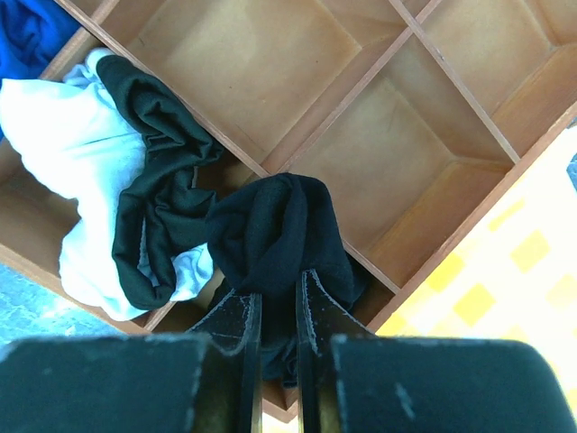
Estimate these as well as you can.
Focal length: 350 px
Tell me if the spot at pixel [30, 146] is beyond 30 centimetres from the camera. Return a boolean. Answer: false
Are the camera and the spot at pixel [313, 125] separated by more than 7 centimetres? Return a boolean. Answer: true
Is the spot at pixel [123, 137] farther from the camera than the spot at pixel [329, 302], or is it the other way around? Answer: The spot at pixel [123, 137] is the more distant one.
Say how much deeper the spot at pixel [364, 239] sits than the spot at pixel [456, 109]. Answer: Around 4.5 centimetres, I think.
